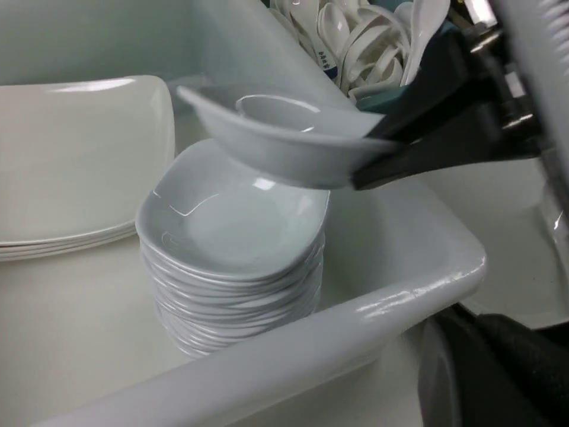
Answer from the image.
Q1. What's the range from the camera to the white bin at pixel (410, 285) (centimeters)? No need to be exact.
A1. 33

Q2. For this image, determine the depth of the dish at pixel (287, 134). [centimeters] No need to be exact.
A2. 23

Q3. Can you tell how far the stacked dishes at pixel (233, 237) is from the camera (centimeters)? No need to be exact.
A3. 37

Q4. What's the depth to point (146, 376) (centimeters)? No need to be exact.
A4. 44

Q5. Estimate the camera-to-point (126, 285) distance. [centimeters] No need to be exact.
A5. 49

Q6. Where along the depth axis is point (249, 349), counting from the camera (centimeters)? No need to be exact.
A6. 29

